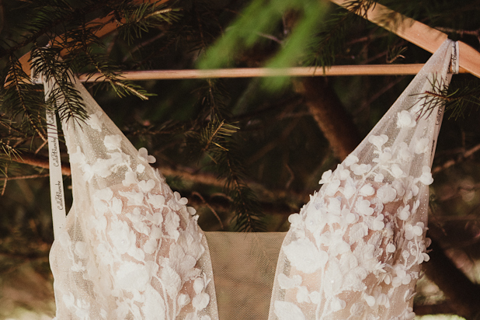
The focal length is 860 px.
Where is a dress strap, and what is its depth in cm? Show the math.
Location: (55, 165)
Edges: (47, 78), (58, 239)
Apparent size = sqrt((58 - 47)^2 + (239 - 78)^2) = 161 px
Actual size ≈ 15.2 cm
Distance = focal length * actual size / apparent size = 860 * 15.2 / 161 = 81.2 cm
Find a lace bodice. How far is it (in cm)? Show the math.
Location: (312, 295)
Edges: (58, 318), (424, 239)
Apparent size = sqrt((424 - 58)^2 + (318 - 239)^2) = 374 px
Actual size ≈ 34.8 cm
Distance = focal length * actual size / apparent size = 860 * 34.8 / 374 = 80.0 cm
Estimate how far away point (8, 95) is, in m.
0.830
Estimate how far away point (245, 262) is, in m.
0.907
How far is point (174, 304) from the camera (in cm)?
81.0
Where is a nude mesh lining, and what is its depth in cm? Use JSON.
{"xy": [242, 305], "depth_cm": 89.4}
